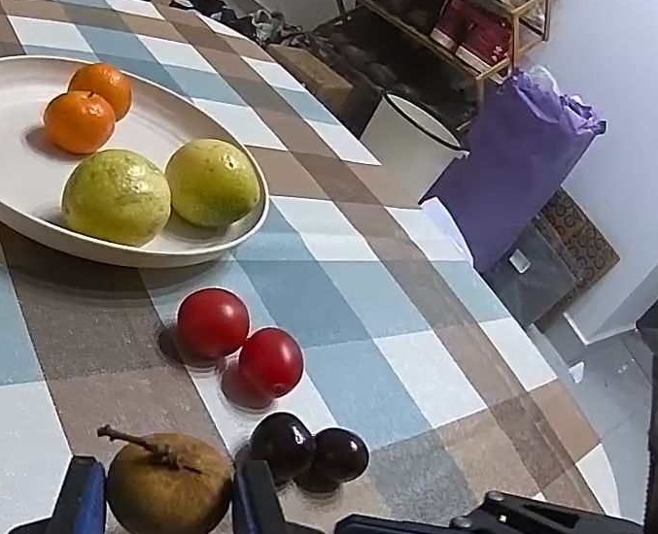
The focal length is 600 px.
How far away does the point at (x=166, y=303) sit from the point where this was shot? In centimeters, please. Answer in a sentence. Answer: Seen from the camera, the point at (x=166, y=303) lies at a depth of 27.6cm.
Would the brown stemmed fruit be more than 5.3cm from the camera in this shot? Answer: Yep.
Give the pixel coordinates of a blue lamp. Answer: This photo doesn't show any blue lamp.
